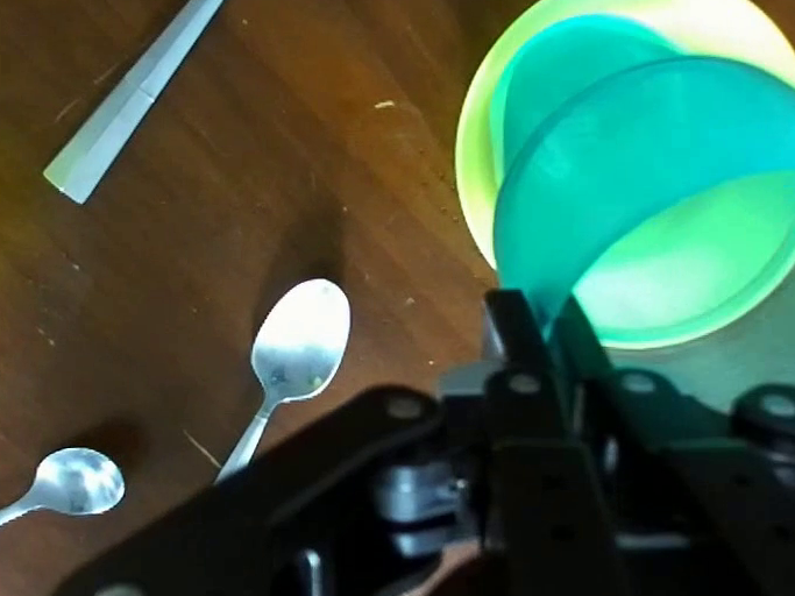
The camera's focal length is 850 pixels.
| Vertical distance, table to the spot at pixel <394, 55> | 0 mm |
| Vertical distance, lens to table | 332 mm |
